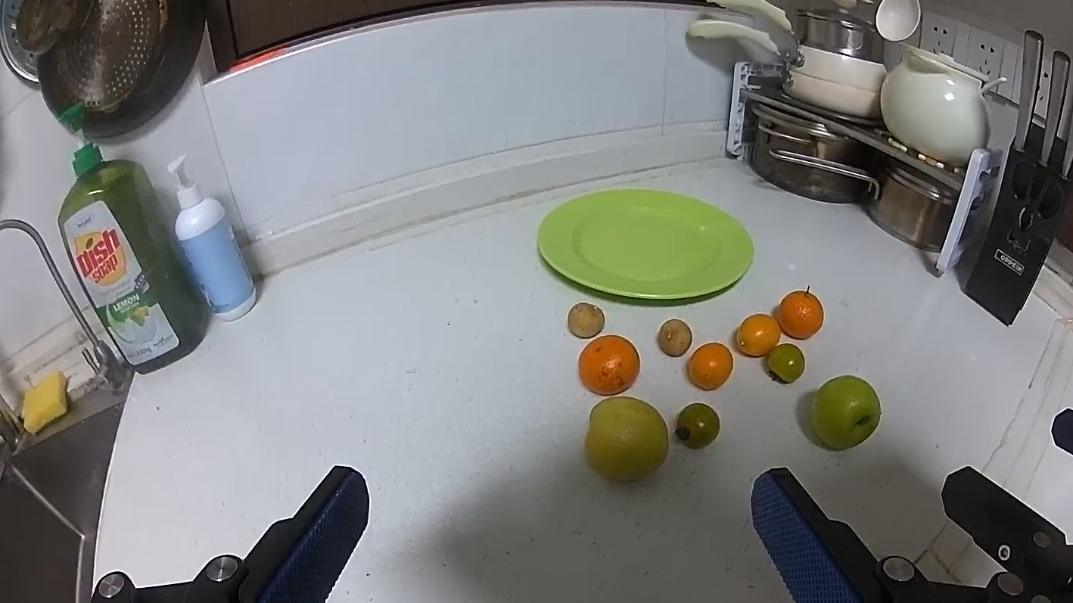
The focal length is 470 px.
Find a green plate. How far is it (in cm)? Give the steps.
Location: (617, 242)
Endpoints: (537, 237), (752, 251)
Span in pixels = sqrt((752 - 537)^2 + (251 - 237)^2) = 215 px
Real span: about 22.1 cm
Distance from the camera = focal length * real span / span in pixels = 470 * 22.1 / 215 = 48.3 cm
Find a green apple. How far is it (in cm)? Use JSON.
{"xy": [844, 403], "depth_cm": 25.8}
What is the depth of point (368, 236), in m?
0.53
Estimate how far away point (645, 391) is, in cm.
33.2
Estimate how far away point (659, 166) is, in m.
0.67
